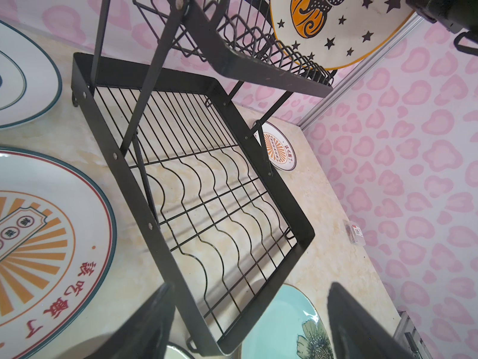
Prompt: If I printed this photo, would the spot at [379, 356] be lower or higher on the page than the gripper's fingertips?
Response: lower

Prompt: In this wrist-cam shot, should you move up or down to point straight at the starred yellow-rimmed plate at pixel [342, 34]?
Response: up

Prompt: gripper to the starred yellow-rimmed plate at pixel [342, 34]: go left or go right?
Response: right

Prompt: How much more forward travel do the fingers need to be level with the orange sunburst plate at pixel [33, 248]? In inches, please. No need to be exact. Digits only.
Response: 4

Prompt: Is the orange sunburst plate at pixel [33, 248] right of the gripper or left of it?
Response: left

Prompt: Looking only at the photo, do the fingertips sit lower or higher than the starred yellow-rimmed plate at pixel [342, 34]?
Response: lower

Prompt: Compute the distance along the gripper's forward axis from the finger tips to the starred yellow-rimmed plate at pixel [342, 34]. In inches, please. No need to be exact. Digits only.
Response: 12

